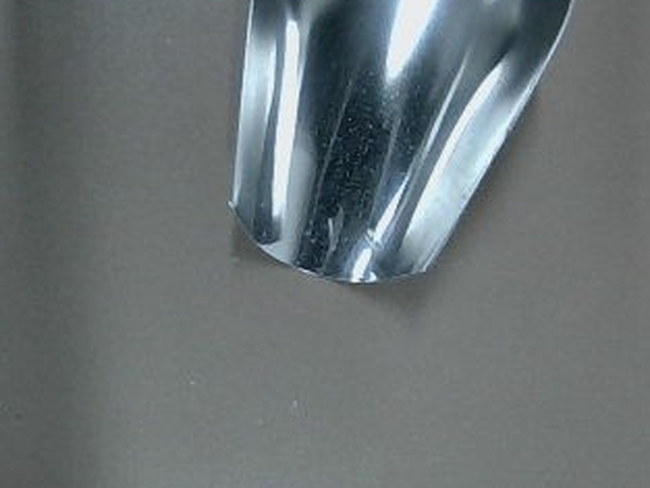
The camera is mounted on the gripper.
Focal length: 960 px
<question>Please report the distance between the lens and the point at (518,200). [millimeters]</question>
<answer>approx. 341 millimeters</answer>
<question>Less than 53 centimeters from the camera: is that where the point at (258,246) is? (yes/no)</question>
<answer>yes</answer>
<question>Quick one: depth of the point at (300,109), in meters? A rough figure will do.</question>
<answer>approx. 0.31 meters</answer>
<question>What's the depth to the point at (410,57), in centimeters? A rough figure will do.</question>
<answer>approx. 31 centimeters</answer>
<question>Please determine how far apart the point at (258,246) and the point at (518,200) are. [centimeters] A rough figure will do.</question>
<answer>approx. 9 centimeters</answer>
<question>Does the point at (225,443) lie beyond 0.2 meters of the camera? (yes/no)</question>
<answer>yes</answer>
